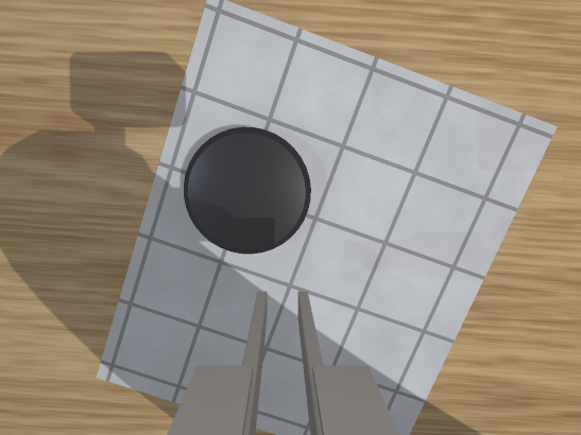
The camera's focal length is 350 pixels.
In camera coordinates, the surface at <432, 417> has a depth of 0.304m.
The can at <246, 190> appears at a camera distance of 0.228m.
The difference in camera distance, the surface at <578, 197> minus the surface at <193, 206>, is 0.044m.
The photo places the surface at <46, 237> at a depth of 0.268m.
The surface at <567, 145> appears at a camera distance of 0.266m.
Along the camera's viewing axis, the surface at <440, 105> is 0.255m out.
